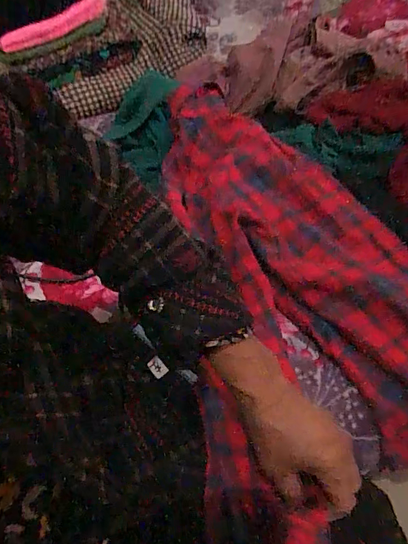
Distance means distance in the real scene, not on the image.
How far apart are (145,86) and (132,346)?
0.576 meters

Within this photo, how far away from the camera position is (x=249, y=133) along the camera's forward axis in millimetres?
627

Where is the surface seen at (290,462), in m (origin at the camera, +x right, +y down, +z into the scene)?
(0.065, 0.144, 0.279)

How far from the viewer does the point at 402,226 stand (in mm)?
564

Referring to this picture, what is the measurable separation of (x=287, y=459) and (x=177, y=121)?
528 millimetres

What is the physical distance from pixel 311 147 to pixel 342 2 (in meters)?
0.561

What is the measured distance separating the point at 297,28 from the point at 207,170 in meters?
0.364

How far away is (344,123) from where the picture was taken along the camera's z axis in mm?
638

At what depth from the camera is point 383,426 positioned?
17.21 inches

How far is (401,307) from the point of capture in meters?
0.475

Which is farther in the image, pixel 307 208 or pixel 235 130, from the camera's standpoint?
pixel 235 130

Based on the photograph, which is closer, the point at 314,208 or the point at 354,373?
the point at 354,373

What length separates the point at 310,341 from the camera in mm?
480

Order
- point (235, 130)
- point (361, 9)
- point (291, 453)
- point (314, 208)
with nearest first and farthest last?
point (291, 453) < point (314, 208) < point (235, 130) < point (361, 9)

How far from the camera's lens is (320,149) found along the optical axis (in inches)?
24.35

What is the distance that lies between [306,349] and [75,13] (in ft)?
2.063

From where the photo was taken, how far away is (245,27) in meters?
0.890

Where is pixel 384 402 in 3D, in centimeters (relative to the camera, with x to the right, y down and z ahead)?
(20.7, 15.2, 43.9)

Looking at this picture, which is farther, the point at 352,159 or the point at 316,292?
the point at 352,159

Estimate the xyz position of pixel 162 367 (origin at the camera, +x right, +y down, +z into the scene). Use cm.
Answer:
(-3.3, 7.7, 30.2)

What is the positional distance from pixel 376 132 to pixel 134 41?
1.435 feet

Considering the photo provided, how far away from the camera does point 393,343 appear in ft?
1.517

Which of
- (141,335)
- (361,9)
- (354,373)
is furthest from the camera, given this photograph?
(361,9)
